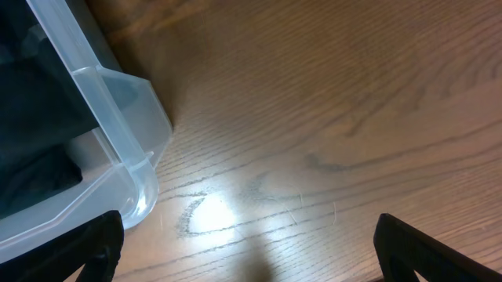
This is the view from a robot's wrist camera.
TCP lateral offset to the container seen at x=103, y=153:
Left: 15.7 cm
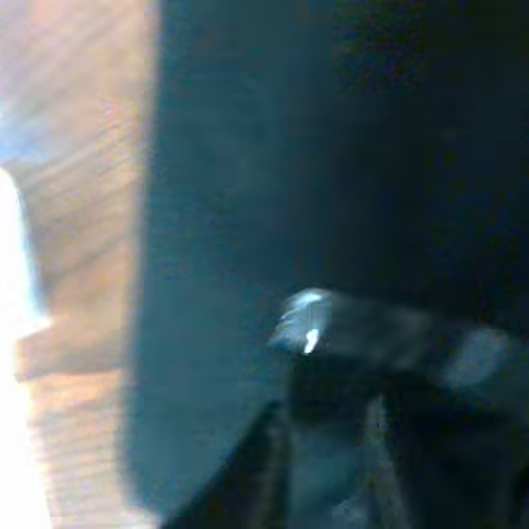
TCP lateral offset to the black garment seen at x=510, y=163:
Right: 3.7 cm
